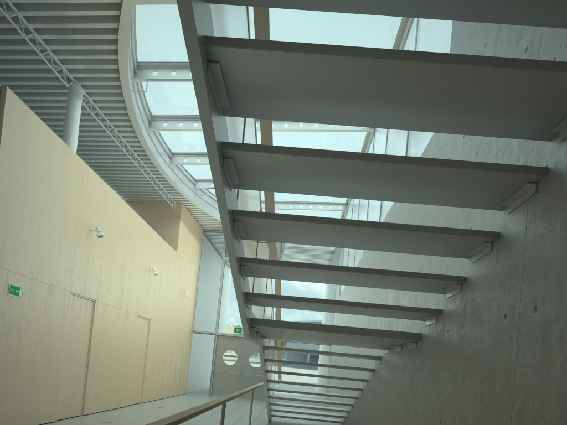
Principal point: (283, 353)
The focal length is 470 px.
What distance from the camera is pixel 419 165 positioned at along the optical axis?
85.9 inches

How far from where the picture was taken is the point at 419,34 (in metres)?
5.63

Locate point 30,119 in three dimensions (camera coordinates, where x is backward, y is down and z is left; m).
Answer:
(-5.93, -2.94, 3.19)

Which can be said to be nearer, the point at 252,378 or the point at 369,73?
the point at 369,73

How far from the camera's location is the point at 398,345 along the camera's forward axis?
15.9 ft

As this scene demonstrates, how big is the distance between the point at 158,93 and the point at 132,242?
2.85 meters

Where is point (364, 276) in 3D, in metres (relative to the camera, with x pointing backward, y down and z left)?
(-3.24, -0.53, -0.56)

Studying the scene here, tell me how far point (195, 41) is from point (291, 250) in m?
14.6

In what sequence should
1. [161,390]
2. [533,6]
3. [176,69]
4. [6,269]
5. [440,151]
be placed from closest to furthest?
[533,6]
[440,151]
[6,269]
[176,69]
[161,390]

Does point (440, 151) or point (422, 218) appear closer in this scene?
point (440, 151)

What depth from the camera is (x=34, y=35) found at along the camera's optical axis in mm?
6221

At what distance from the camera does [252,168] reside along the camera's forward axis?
7.83 feet

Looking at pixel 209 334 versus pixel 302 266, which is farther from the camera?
pixel 209 334

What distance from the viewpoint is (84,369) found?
322 inches

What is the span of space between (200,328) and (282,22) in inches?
417

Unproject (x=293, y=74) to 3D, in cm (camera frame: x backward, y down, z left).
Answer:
(-185, -109, -4)

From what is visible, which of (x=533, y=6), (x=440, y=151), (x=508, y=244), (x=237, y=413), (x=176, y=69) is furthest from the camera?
(x=237, y=413)

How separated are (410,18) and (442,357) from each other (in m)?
5.30

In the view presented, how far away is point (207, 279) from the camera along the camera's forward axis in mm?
16131

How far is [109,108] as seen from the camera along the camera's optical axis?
26.8ft

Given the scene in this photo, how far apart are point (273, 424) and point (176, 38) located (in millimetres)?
6801

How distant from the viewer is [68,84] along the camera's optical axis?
280 inches

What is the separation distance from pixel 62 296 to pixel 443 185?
20.7ft
